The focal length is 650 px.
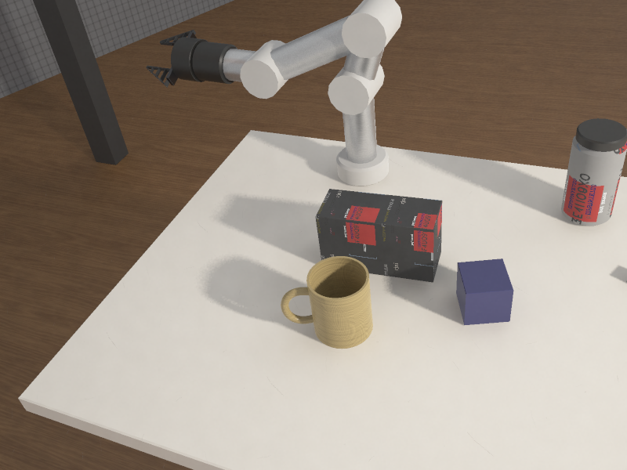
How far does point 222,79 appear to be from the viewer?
1.03 m

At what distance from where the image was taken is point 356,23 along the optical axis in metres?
0.88

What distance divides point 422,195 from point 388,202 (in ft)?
0.57

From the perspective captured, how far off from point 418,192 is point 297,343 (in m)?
0.35

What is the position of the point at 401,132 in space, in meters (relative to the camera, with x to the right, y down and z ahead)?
(0.385, -0.447, 2.829)

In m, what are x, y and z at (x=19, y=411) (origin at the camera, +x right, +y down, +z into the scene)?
(-0.863, 0.518, 1.898)

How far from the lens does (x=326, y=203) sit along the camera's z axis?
0.88 metres

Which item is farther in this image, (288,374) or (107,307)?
(107,307)

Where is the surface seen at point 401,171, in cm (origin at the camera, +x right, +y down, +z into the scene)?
(14.7, -10.6, 107.9)

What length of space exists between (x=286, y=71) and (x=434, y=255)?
363 millimetres

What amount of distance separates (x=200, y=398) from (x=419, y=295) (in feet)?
1.02

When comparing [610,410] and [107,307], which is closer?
[610,410]

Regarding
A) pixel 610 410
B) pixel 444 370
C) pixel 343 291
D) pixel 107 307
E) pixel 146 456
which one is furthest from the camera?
pixel 146 456

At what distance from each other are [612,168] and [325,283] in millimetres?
409

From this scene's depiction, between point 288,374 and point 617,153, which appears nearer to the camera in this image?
point 288,374

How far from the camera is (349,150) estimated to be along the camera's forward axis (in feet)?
3.42

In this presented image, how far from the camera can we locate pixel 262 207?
41.11 inches

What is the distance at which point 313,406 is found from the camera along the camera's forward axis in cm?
74.3

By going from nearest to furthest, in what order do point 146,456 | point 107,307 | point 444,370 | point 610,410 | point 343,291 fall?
point 610,410 < point 444,370 < point 343,291 < point 107,307 < point 146,456

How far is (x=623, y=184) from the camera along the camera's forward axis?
987 millimetres

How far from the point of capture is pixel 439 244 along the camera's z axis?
2.901 ft

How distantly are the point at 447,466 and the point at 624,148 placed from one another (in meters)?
0.48

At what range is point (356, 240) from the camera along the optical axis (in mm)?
866
